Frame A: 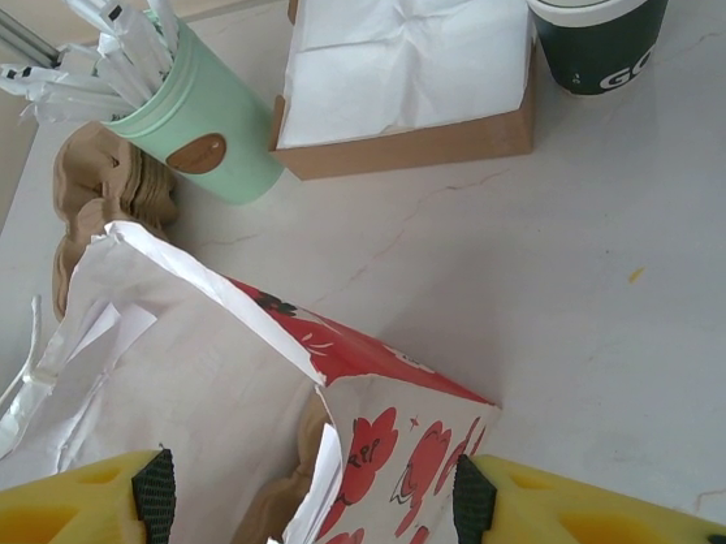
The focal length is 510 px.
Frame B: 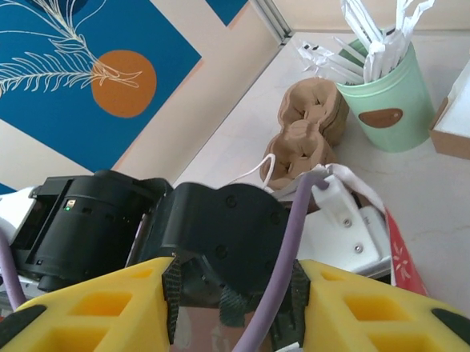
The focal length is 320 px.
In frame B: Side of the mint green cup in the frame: right.
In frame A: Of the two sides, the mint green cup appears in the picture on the left.
